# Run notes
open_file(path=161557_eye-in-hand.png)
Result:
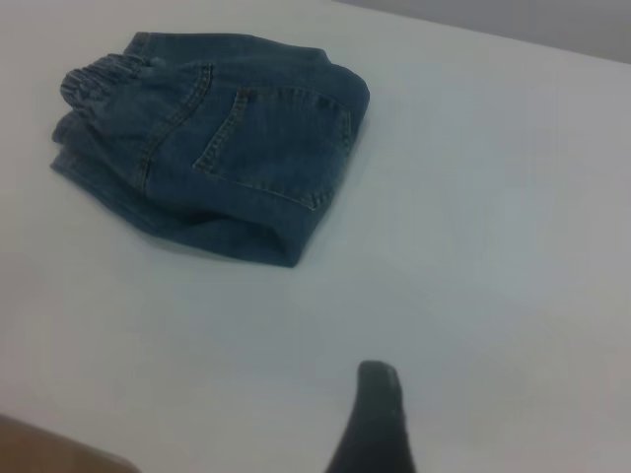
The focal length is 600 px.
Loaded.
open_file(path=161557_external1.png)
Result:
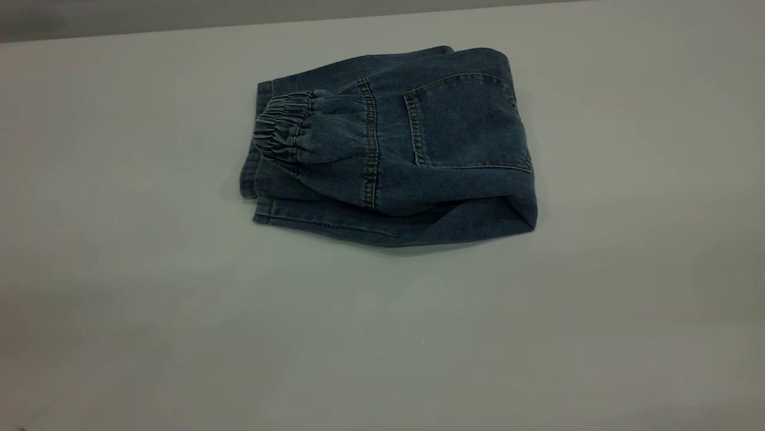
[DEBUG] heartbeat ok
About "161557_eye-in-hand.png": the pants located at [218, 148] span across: 24.7 cm.
